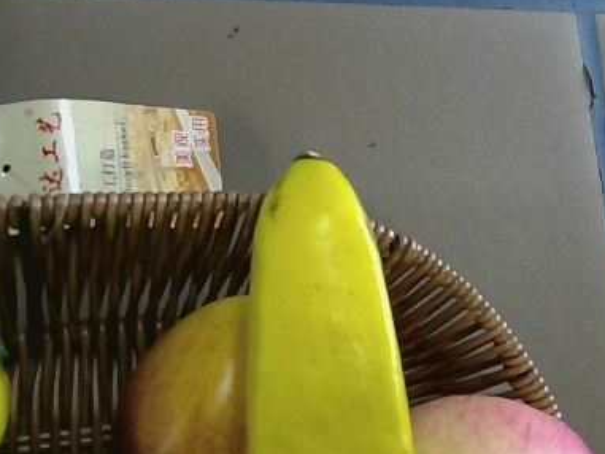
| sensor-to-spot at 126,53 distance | 248 millimeters. |
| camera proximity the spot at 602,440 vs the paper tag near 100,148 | The paper tag near 100,148. |
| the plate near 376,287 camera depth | Can't see any plate. |
